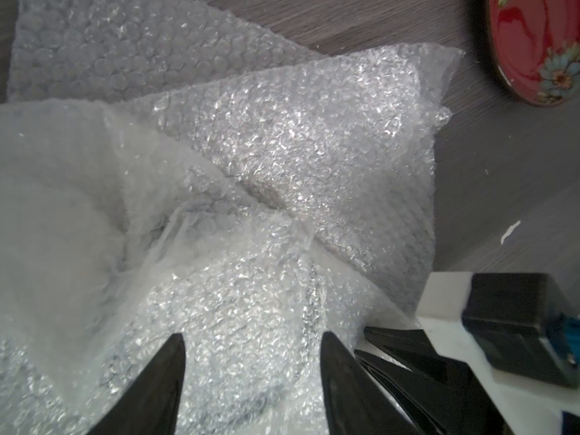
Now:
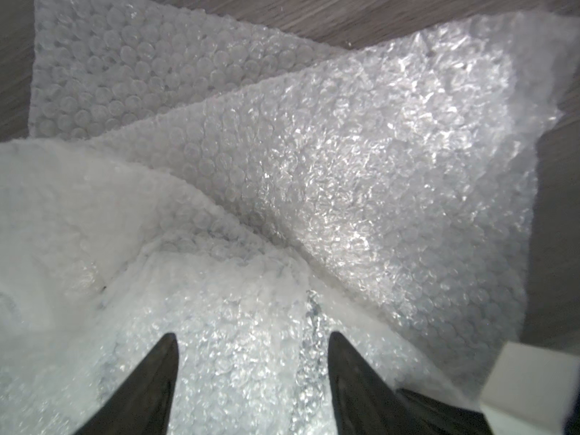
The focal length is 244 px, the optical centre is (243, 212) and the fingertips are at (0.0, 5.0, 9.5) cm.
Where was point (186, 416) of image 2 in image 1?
[203, 379]
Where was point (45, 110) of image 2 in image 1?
[33, 76]
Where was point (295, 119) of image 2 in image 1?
[292, 103]
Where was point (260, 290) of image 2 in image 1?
[272, 246]
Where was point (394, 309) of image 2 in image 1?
[361, 260]
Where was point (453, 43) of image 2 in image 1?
[389, 59]
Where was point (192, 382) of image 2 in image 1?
[210, 344]
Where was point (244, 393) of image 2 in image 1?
[259, 342]
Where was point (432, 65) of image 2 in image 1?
[377, 73]
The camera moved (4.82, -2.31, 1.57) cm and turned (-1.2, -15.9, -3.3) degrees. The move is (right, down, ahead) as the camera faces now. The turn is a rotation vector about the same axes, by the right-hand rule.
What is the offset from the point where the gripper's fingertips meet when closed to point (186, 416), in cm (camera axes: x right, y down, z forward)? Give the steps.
In image 1: (203, 379)
Lens distortion: small
Without the rotation = (203, 379) rotated by (1.2, 15.9, 3.3) degrees = (262, 369)
Disparity in x = 262 - 186 = 76 px
Pixels from centre = 262 - 243 = 19 px
Depth = (focal length * move right - pixels from centre * move ahead) / disparity = (244 * 4.82 - 19 * 1.57) / 76 = (1176.08 - 29.83) / 76 = 1146.25 / 76 = 15.1 cm
Right of the camera ~ -3.5 cm
Down from the camera ~ 11.9 cm
From the fingertips = (right, down, depth) - fingertips = (-3.5, 11.9, 15.1) - (0.0, 5.0, 9.5) = (-3.5, 6.9, 5.6) cm
Between the fingers? no
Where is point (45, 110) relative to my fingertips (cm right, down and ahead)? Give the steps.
In image 1: (33, 76)
Lens distortion: small
Without the rotation = (33, 76) rotated by (1.2, 15.9, 3.3) degrees = (135, 84)
Disparity in x = 135 - 45 = 90 px
Pixels from centre = 135 - 243 = -108 px
Depth = (focal length * move right - pixels from centre * move ahead) / disparity = (244 * 4.82 - (-108) * 1.57) / 90 = (1176.08 - (-169.56)) / 90 = 1345.64 / 90 = 15.0 cm
Right of the camera ~ -12.2 cm
Down from the camera ~ -5.9 cm
From the fingertips = (right, down, depth) - fingertips = (-12.2, -5.9, 15.0) - (0.0, 5.0, 9.5) = (-12.2, -10.9, 5.5) cm
Between the fingers? no
